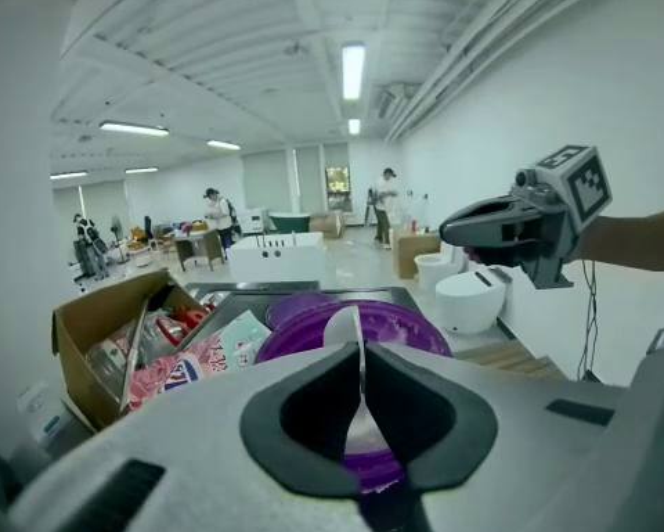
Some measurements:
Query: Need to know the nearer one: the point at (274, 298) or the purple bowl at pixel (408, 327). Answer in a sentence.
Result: Between the point at (274, 298) and the purple bowl at pixel (408, 327), the lens is nearest to the purple bowl at pixel (408, 327).
